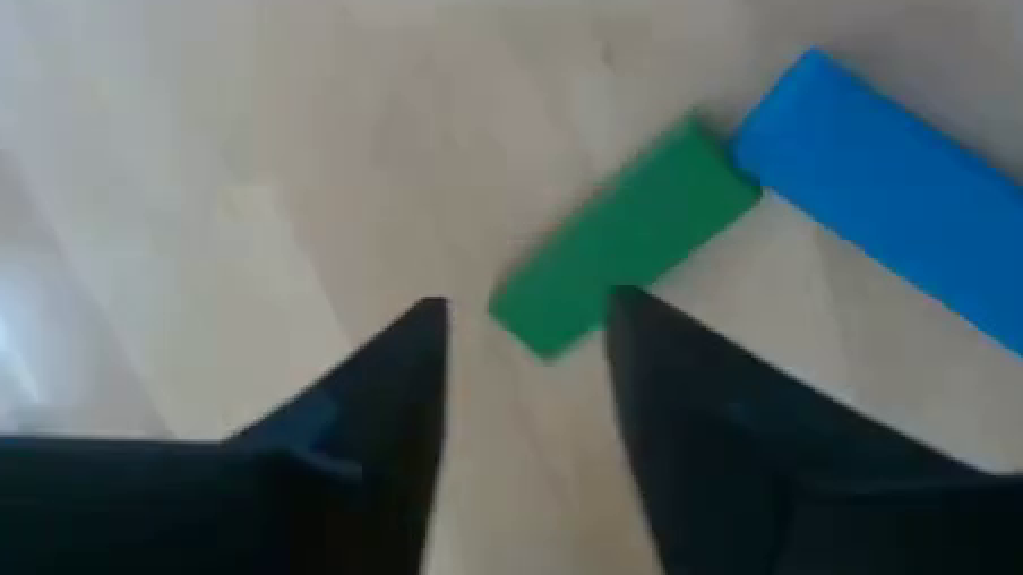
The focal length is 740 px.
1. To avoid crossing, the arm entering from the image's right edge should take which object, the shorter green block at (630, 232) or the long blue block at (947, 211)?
the long blue block
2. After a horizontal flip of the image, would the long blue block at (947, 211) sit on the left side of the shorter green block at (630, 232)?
yes
